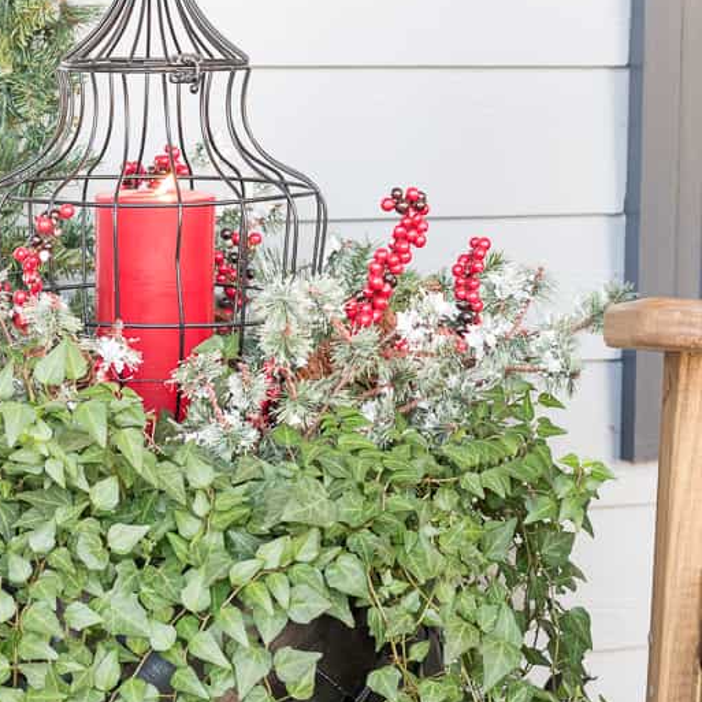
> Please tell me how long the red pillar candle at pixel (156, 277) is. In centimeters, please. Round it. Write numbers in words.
sixteen centimetres
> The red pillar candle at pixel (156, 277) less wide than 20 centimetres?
yes
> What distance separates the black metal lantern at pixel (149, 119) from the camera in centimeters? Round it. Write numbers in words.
one hundred seventy-nine centimetres
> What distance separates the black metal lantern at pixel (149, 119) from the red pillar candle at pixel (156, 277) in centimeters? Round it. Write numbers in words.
thirty-two centimetres
